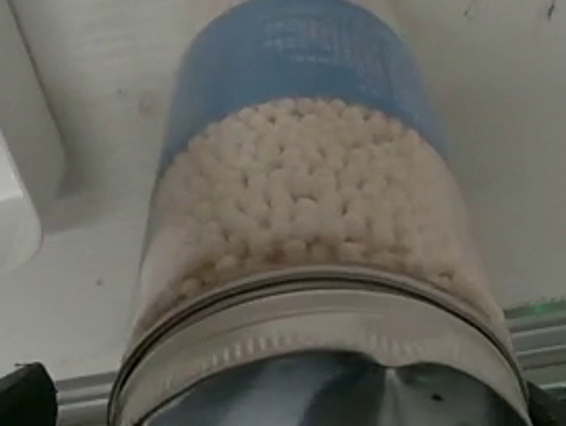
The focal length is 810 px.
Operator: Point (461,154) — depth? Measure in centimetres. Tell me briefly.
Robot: Estimated at 24.6 cm.
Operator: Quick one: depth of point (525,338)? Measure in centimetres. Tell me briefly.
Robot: 29.5 cm.
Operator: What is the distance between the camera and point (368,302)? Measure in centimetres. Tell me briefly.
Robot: It's roughly 9.4 cm from the lens.
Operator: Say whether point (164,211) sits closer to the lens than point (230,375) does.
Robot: No.
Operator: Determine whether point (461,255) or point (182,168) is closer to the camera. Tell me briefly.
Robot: That's point (461,255).
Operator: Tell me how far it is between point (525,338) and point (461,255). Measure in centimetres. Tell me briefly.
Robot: 19.9 cm
